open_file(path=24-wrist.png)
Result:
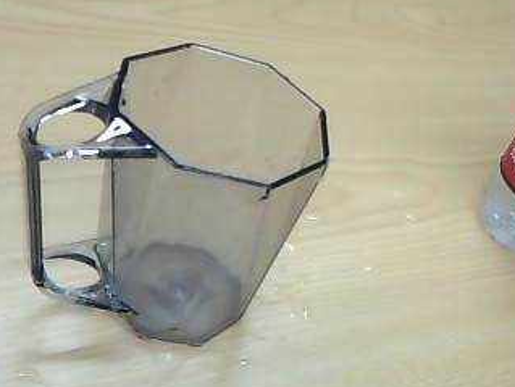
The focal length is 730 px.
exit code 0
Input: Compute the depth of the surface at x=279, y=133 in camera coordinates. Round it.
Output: From the viewpoint of this photo, the surface at x=279, y=133 is 30 cm away.
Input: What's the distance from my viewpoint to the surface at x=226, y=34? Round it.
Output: The range from the camera to the surface at x=226, y=34 is 51 cm.
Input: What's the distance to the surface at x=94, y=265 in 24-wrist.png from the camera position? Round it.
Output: From the lens, the surface at x=94, y=265 in 24-wrist.png is about 31 cm away.
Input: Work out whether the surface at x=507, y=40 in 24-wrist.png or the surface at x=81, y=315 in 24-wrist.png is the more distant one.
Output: Between the surface at x=507, y=40 in 24-wrist.png and the surface at x=81, y=315 in 24-wrist.png, the greater distance from the camera belongs to the surface at x=507, y=40 in 24-wrist.png.
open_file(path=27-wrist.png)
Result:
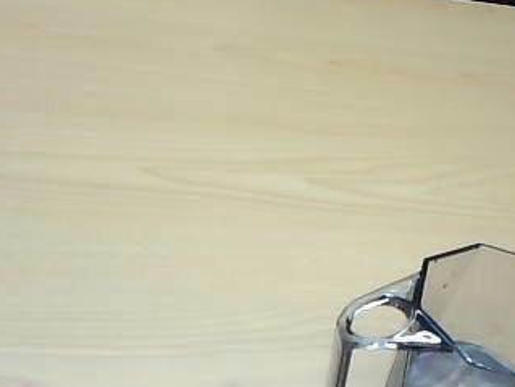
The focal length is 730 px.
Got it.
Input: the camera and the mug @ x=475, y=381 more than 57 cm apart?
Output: No
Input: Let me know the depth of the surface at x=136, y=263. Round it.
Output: The surface at x=136, y=263 has a depth from the camera of 42 cm.
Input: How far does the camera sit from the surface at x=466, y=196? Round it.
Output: From the lens, the surface at x=466, y=196 is about 53 cm away.
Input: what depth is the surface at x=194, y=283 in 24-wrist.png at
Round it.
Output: From where the picture was taken, the surface at x=194, y=283 in 24-wrist.png is about 28 cm away.
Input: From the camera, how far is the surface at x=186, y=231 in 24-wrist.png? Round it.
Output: Along the camera's viewing axis, the surface at x=186, y=231 in 24-wrist.png is 26 cm out.
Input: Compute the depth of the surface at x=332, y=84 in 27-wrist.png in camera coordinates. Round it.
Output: The estimated depth of the surface at x=332, y=84 in 27-wrist.png from the camera is 64 cm.
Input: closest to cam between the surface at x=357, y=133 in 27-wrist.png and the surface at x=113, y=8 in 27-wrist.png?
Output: Of the surface at x=113, y=8 in 27-wrist.png and the surface at x=357, y=133 in 27-wrist.png, the one nearer the lens is the surface at x=357, y=133 in 27-wrist.png.
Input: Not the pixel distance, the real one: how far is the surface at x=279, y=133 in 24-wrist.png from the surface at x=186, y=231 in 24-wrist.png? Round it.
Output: In the real scene, the surface at x=279, y=133 in 24-wrist.png and the surface at x=186, y=231 in 24-wrist.png are separated by 6 cm, point to point.
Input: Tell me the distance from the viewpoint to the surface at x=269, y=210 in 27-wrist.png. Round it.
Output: Relative to the camera, the surface at x=269, y=210 in 27-wrist.png sits at a depth of 48 cm.
